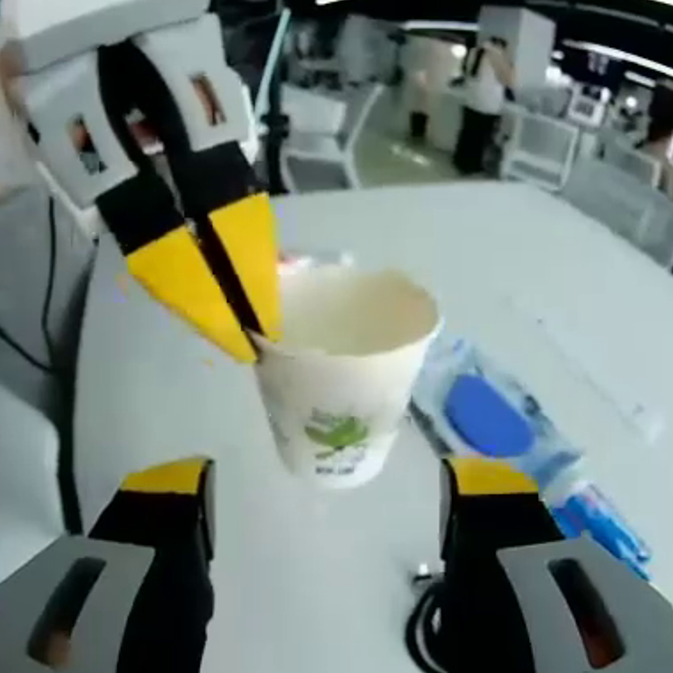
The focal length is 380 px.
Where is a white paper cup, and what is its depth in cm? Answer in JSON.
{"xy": [358, 330], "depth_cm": 15.9}
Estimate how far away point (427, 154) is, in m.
4.042
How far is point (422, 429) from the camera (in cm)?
33.2
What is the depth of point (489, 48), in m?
2.750
